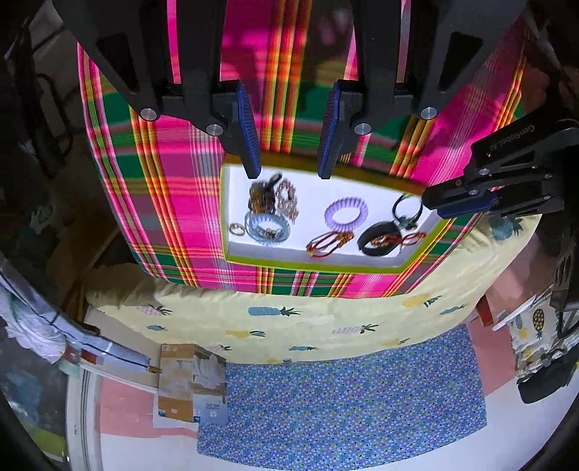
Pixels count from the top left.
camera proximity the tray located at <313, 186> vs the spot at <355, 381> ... the tray located at <313, 186>
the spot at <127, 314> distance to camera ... 785mm
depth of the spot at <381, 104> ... 64mm
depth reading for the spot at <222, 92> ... 64mm
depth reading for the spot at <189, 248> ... 317mm
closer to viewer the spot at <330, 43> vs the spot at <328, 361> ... the spot at <330, 43>
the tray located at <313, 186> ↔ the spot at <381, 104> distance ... 178mm
